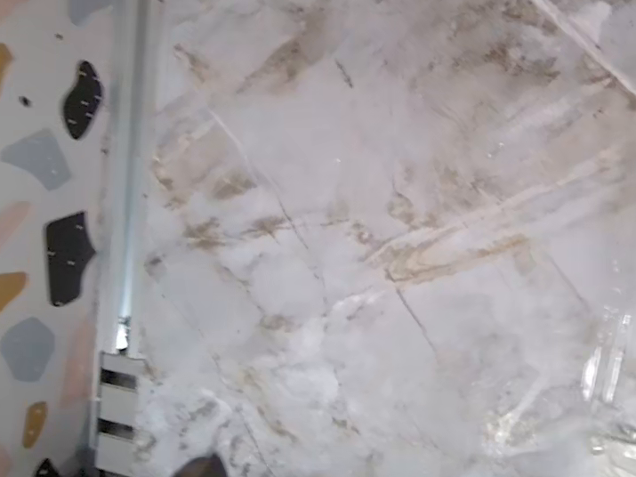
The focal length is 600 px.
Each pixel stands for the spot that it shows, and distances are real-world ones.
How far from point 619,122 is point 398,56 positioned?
11.9cm

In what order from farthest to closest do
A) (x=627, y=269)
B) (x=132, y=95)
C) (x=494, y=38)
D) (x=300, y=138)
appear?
(x=132, y=95), (x=300, y=138), (x=494, y=38), (x=627, y=269)

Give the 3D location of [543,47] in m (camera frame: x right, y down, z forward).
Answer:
(0.109, -0.086, 0.266)

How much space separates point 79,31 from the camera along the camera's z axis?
45.2 cm

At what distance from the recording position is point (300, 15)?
1.103 ft

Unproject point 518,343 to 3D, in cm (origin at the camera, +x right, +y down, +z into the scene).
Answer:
(9.8, 4.8, 28.7)

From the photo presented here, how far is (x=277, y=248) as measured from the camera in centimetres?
35.5

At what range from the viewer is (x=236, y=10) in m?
0.36

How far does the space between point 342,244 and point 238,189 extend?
72 millimetres

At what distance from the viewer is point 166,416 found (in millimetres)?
403

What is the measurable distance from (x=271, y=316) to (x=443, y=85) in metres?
0.15

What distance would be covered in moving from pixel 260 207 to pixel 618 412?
0.21m

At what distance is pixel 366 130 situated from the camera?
32.1 centimetres

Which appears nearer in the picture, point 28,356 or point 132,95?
point 132,95

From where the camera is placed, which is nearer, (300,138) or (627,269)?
(627,269)

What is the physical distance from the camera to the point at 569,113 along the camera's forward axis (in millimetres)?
263

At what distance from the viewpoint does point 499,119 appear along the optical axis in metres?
0.28

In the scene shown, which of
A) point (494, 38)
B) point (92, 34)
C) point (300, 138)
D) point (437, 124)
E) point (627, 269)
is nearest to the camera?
point (627, 269)

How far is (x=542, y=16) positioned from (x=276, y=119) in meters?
0.16

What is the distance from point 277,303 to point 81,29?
0.779 ft

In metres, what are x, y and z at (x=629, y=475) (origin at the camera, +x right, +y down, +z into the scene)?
(0.143, 0.102, 0.265)

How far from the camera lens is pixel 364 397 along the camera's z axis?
13.13 inches
